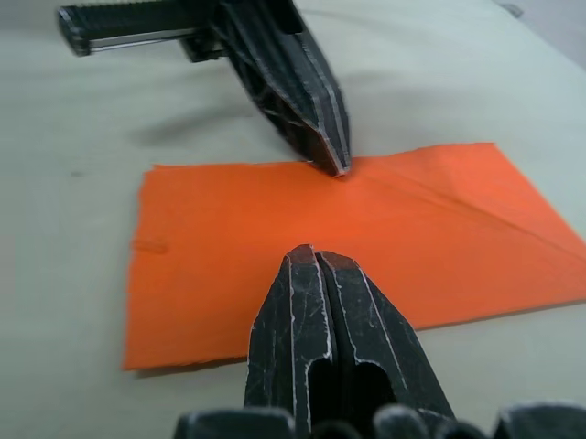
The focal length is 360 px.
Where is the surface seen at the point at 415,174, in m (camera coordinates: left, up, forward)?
(-0.048, 0.017, 0.141)

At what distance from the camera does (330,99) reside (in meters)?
0.128

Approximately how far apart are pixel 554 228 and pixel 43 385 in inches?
6.45

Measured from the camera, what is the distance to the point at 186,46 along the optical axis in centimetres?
14.1

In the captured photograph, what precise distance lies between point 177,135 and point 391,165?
8.6cm

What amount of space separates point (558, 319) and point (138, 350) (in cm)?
11.9

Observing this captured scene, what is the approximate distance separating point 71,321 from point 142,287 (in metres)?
0.018

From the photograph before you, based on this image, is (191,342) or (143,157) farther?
(143,157)

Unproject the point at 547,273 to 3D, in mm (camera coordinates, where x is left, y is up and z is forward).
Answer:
(-84, -19, 116)

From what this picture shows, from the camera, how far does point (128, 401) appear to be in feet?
0.263

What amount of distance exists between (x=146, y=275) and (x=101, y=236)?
20 mm

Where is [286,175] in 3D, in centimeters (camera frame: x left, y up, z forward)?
(0.3, 1.6, 13.5)

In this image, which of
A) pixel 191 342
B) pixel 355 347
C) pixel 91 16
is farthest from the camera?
pixel 91 16

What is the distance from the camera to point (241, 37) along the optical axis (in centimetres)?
12.3

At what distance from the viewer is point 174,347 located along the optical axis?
0.289ft

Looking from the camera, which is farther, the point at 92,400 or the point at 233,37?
the point at 233,37

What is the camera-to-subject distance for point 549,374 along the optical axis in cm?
9.5

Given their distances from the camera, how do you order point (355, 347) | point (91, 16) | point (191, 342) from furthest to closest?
point (91, 16) > point (191, 342) > point (355, 347)

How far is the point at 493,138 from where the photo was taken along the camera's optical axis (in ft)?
0.532

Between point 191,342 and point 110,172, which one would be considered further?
point 110,172

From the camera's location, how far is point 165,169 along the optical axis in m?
0.127

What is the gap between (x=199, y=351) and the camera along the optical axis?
0.088 metres
